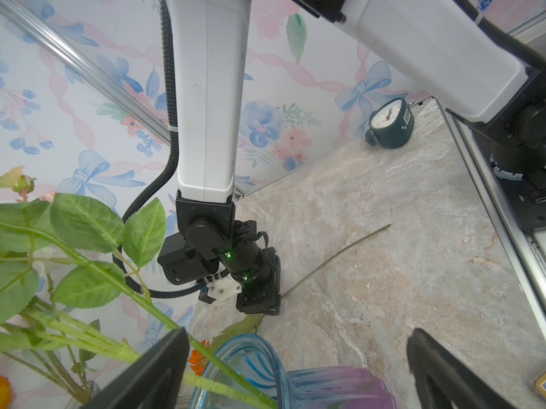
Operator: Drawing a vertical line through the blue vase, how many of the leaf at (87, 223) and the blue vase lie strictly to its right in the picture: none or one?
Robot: none
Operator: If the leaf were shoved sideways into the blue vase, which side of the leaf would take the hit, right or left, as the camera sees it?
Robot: right
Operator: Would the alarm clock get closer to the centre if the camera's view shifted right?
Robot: yes
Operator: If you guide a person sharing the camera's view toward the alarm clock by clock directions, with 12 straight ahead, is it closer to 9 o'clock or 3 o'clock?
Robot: 3 o'clock
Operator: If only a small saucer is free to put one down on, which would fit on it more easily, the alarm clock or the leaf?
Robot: the leaf
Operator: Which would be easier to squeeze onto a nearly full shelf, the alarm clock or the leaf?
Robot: the leaf
